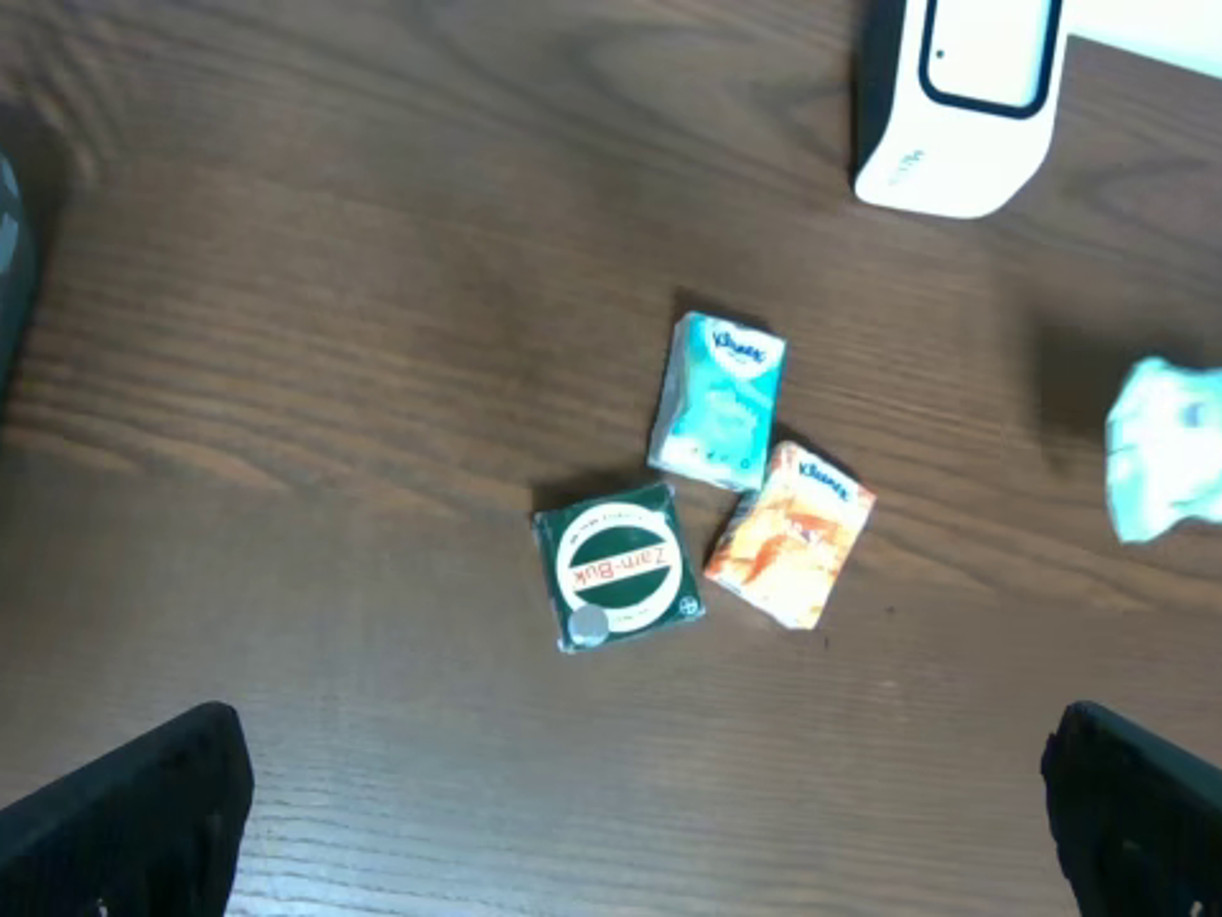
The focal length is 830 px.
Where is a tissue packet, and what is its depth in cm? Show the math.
Position in the image: (716, 416)
Endpoints: (702, 480), (736, 323)
Size in the image = sqrt((736 - 702)^2 + (480 - 323)^2) = 161 px
Real size: about 7.6 cm
Depth = focal length * real size / size in the image = 830 * 7.6 / 161 = 39.2 cm
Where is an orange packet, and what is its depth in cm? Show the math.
Position in the image: (782, 548)
Endpoints: (755, 605), (832, 467)
Size in the image = sqrt((832 - 755)^2 + (605 - 467)^2) = 158 px
Real size: about 7.4 cm
Depth = focal length * real size / size in the image = 830 * 7.4 / 158 = 38.9 cm
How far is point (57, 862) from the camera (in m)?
0.070
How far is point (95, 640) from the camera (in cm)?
33.4
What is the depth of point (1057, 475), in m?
0.449
